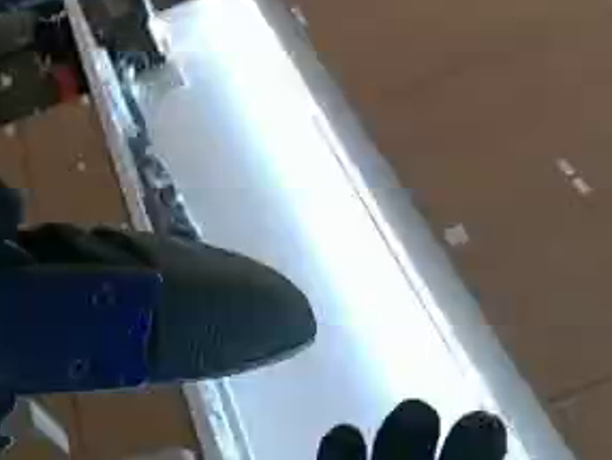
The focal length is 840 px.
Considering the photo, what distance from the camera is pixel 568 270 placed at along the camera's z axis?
2165mm

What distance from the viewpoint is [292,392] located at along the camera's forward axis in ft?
7.781

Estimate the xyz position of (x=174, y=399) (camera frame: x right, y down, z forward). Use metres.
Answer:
(-0.326, 0.414, 2.103)

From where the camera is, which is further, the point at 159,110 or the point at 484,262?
the point at 159,110

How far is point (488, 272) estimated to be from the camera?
7.233 feet

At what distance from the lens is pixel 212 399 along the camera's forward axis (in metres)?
2.165

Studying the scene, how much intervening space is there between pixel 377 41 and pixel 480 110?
1.476ft

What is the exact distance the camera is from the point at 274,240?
2718 millimetres

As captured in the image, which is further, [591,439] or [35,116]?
[35,116]

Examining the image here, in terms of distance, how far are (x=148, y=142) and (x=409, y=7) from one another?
3.435 feet

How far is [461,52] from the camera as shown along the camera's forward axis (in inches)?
105.48

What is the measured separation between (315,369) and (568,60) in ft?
3.826

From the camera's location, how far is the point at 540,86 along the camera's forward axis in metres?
2.539

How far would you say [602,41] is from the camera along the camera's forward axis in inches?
102.46

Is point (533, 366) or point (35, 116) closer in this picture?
point (533, 366)

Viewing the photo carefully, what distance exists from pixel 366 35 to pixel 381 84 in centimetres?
24.4

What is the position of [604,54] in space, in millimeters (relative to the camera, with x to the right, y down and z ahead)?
(866, -519, 2574)

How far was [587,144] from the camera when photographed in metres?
2.388

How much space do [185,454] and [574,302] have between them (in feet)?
3.252

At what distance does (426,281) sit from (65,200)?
1.116 m

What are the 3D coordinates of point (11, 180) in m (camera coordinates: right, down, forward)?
(-0.964, -0.155, 2.661)
